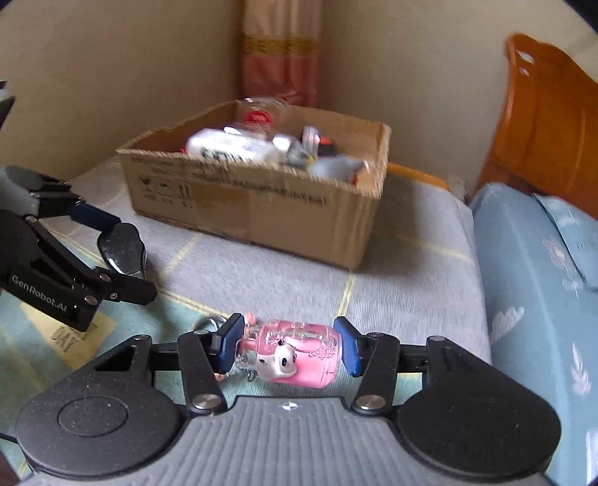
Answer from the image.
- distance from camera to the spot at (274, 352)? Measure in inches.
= 4.2
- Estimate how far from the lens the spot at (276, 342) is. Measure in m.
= 0.108
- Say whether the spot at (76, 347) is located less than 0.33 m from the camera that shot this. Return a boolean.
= true
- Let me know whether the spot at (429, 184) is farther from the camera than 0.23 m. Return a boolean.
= true
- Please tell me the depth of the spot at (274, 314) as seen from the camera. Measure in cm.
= 20.2
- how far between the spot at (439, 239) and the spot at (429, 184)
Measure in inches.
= 6.0
